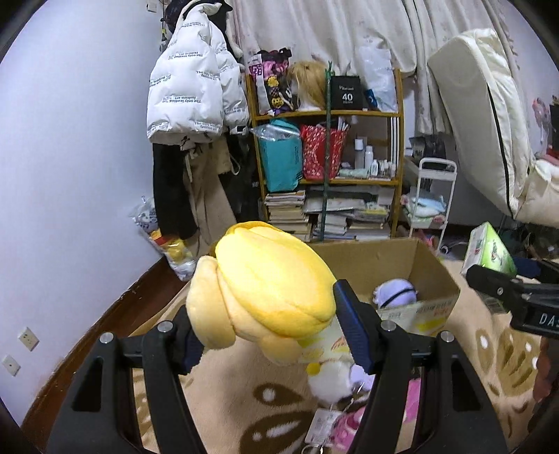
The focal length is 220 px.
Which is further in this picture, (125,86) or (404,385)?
(125,86)

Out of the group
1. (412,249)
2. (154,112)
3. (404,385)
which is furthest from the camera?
(154,112)

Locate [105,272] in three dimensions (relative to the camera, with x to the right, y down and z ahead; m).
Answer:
(-0.845, 0.219, 0.798)

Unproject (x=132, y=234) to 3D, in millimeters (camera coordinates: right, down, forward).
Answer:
(-759, 33, 949)

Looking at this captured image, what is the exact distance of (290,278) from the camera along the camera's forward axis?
9.4 centimetres

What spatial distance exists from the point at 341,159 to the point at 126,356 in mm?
1146

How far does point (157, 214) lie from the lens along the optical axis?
907 millimetres

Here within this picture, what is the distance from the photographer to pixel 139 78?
804 mm

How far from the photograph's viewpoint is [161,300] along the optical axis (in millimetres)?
1038

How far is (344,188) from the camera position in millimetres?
1024

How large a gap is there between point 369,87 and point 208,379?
111.6 centimetres

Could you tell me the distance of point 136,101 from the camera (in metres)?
0.833

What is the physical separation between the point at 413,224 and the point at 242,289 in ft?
3.117

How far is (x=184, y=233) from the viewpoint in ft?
3.209

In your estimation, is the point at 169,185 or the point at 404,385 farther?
the point at 169,185

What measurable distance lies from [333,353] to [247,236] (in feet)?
0.712

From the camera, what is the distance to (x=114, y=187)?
0.822 m

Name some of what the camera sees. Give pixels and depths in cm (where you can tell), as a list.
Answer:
- pale purple plush (394,291): 28.6 cm
- open cardboard box (436,279): 24.8 cm
- yellow plush toy (265,286): 8.8 cm
- cluttered wooden shelf (328,157): 86.4 cm
- mattress (489,115)
- white puffer jacket (192,87): 58.4 cm
